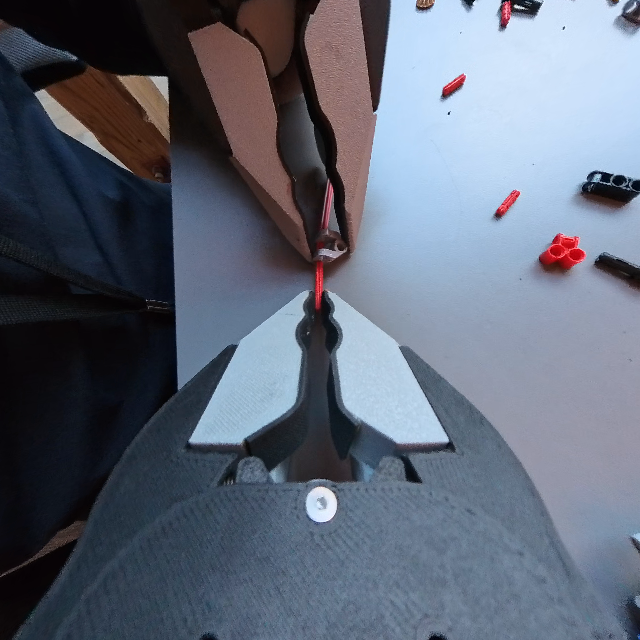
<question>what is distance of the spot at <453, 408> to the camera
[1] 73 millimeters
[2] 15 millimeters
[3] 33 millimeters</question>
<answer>1</answer>
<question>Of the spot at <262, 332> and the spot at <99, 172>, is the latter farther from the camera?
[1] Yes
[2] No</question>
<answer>1</answer>
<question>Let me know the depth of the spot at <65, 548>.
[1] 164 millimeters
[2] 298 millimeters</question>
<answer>2</answer>
